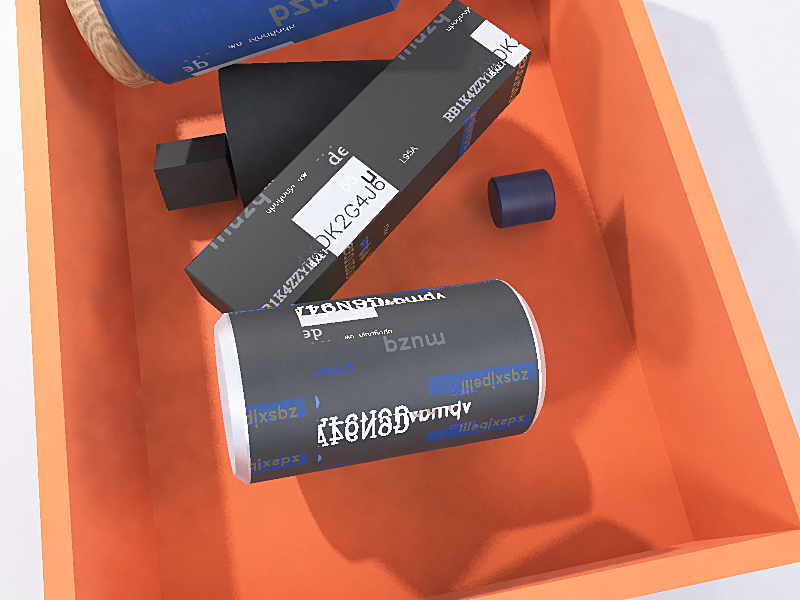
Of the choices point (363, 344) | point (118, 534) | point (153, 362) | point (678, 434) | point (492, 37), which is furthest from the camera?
point (153, 362)

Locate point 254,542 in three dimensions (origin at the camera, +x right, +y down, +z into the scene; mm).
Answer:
(-76, 127, 417)

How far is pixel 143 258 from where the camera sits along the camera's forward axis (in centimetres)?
46.9

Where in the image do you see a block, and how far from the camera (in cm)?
(195, 171), 44.9 cm

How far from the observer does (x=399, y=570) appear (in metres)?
0.413

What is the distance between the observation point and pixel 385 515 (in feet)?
1.385

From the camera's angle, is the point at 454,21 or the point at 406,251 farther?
the point at 406,251

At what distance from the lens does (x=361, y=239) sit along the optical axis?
0.358 m

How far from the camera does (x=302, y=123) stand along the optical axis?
0.406 meters

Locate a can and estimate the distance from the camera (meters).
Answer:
[376, 377], 0.289 meters

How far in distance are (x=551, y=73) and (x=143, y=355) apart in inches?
12.08

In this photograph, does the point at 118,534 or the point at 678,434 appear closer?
the point at 118,534

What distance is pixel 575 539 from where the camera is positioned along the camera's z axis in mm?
419

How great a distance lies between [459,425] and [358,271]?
181mm

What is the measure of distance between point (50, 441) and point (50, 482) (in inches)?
0.64

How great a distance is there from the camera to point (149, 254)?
0.469 m

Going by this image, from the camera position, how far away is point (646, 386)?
447 millimetres

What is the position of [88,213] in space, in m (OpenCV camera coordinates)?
(-0.158, -0.044, 0.403)

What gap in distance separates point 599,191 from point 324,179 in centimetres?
18.4
